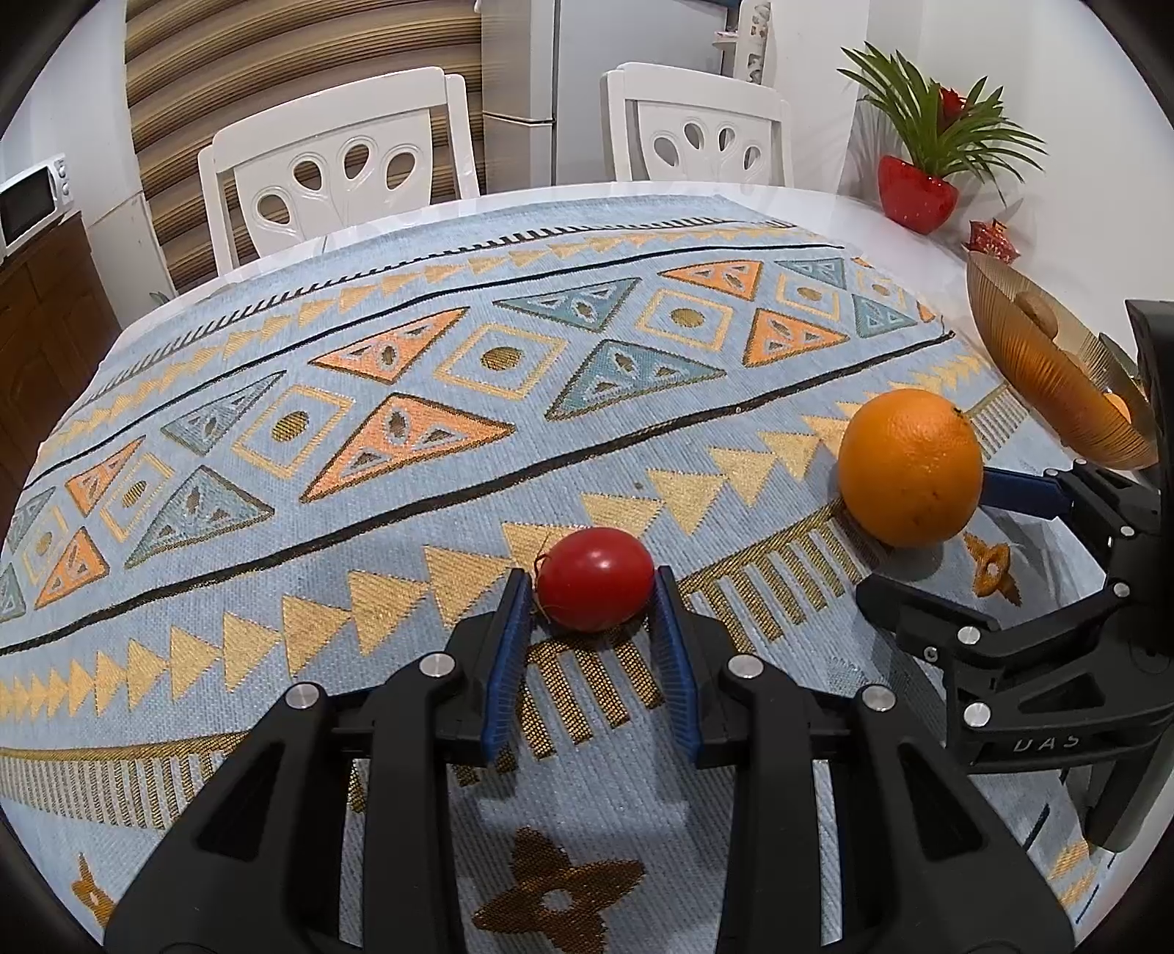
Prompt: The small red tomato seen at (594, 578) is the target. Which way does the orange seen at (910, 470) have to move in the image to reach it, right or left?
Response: left

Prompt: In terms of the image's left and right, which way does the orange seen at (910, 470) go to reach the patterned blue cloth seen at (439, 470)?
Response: left

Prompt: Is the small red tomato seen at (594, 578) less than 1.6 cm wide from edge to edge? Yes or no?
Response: no

